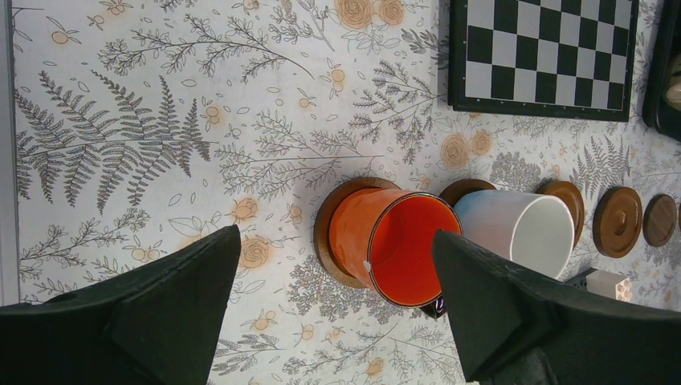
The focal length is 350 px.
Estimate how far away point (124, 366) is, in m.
0.070
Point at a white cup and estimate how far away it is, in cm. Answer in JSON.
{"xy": [516, 222], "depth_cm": 29.5}
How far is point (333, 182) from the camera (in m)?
0.326
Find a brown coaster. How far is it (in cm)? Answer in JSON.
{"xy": [617, 216], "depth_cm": 51.6}
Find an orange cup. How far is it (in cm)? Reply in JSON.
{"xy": [379, 256], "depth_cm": 33.8}
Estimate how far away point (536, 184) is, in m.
0.444
